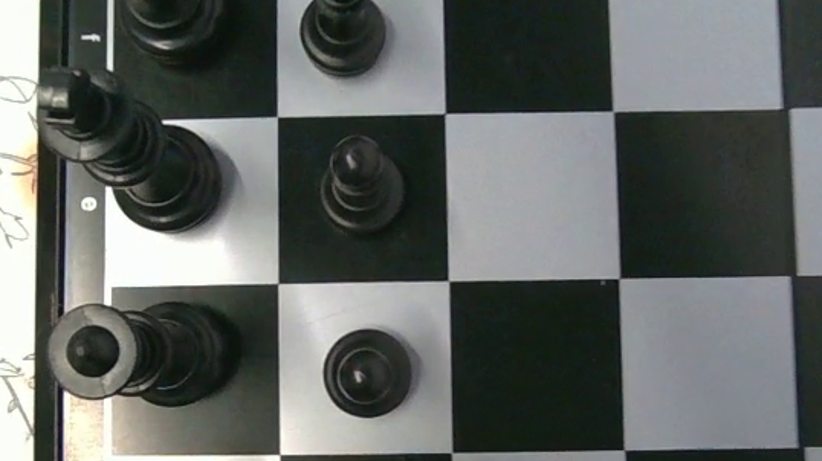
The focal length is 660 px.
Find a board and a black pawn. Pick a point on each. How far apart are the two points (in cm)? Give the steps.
Board: pixel (688, 280), depth ≈ 12.2 cm
Black pawn: pixel (341, 25), depth ≈ 11.3 cm
Difference across the image ≈ 7.8 cm
Depth difference = 12.2 - 11.3 = 0.9 cm
Straight-line distance = sqrt(difference across the image^2 + depth difference^2) = sqrt(7.8^2 + 0.9^2) = 7.9 cm
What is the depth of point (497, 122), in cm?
12.4
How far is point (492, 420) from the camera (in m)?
0.121
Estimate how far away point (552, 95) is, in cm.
12.4
